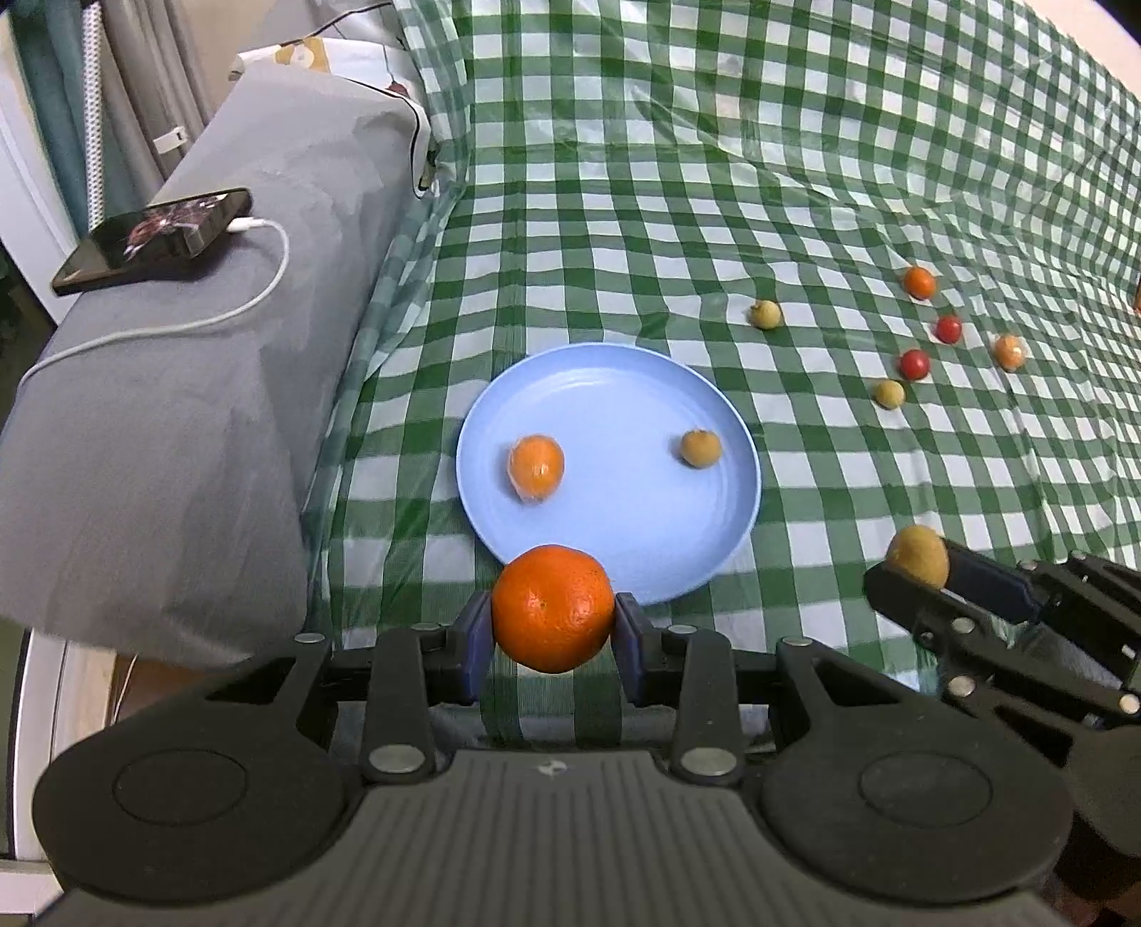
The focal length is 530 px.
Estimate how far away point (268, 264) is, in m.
0.26
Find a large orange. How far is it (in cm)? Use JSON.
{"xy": [553, 600], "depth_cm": 13.2}
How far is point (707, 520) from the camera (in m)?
0.33
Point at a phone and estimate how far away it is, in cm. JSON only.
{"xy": [152, 242], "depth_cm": 22.9}
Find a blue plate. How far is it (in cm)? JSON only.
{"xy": [659, 523], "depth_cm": 33.0}
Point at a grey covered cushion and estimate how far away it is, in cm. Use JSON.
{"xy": [156, 468], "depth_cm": 19.6}
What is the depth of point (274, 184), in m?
0.29
